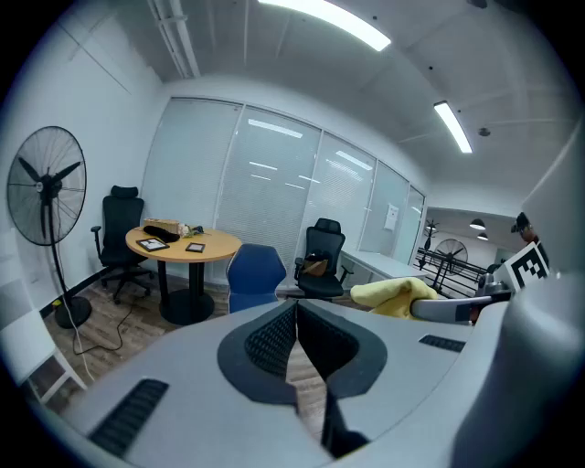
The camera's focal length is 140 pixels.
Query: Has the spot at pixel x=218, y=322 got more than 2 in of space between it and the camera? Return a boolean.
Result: true
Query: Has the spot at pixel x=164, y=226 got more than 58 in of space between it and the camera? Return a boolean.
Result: false
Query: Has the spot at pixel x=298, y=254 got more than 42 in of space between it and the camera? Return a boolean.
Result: true
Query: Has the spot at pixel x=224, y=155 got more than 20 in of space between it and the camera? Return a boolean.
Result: true
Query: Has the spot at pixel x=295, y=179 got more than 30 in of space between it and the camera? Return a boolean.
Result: true
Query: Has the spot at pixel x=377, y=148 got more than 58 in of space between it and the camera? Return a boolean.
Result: true
